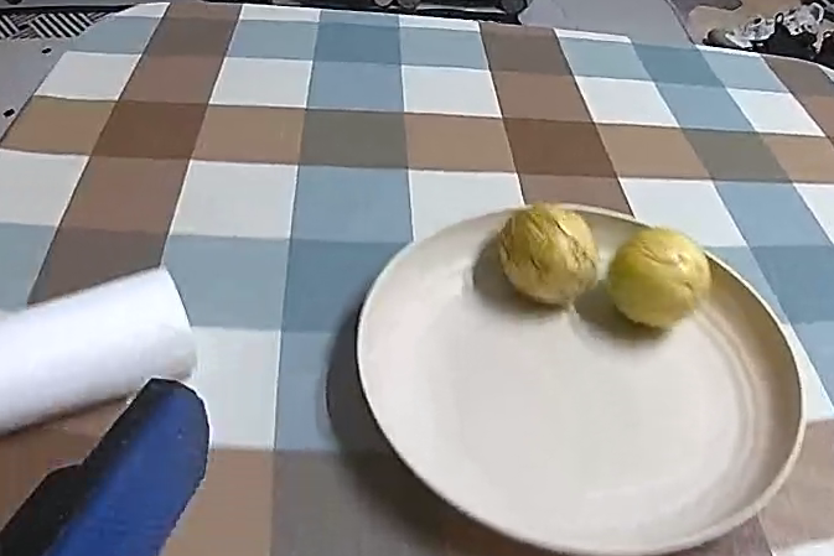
I need the paper towel roll at the plate located at (574, 430). Do I move it left or right in the picture?
Answer: Right.
To place the wrinkled yellow-green fruit located at (545, 251) at the horizontal centre of the image, should we move it left or right?
Answer: Left.
Is the 0.1 m finger gap too small to fit the wrinkled yellow-green fruit located at (545, 251)?
Answer: No.
The direction from the paper towel roll to the wrinkled yellow-green fruit located at (545, 251) in the image: down or up?
Answer: Up.
